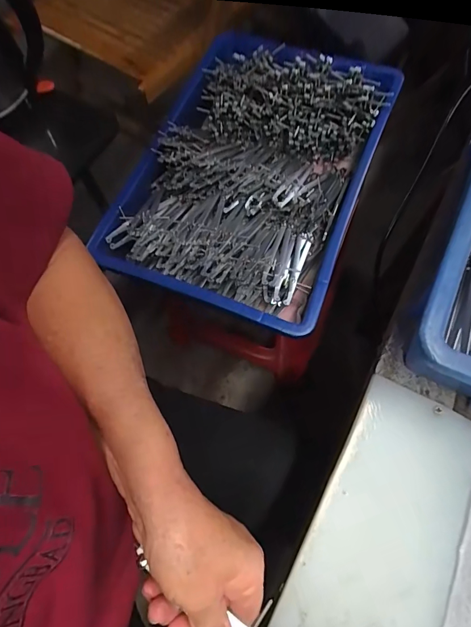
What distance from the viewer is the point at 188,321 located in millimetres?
1054

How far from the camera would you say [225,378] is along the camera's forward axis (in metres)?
0.989

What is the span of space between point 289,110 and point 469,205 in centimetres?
34.9

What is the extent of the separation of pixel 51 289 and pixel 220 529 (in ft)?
0.595

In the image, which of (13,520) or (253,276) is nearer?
(13,520)

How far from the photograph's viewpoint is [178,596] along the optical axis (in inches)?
7.82

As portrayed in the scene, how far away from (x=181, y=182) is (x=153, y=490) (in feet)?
1.290

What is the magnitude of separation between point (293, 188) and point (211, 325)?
57.9 centimetres

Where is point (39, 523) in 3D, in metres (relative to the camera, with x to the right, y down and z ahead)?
(-0.094, 0.101, 0.180)

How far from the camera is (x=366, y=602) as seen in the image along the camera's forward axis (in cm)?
23.7

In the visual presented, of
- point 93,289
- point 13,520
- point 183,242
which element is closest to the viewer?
point 13,520

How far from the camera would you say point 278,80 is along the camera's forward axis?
0.505 meters

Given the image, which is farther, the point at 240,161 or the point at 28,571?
the point at 240,161

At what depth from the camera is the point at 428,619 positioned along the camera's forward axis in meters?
0.235

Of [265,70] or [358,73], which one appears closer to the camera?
[358,73]

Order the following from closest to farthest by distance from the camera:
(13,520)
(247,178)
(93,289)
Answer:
(13,520) < (93,289) < (247,178)

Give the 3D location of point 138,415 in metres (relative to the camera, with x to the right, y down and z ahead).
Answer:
(-0.060, 0.063, 0.230)

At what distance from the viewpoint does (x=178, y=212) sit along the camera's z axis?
0.499 metres

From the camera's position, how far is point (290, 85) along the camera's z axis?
0.505 meters

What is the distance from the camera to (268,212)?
1.627 ft

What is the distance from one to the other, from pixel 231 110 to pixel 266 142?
0.067 m

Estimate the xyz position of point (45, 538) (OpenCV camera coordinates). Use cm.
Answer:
(-9.3, 11.0, 18.4)

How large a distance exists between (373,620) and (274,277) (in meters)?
0.305
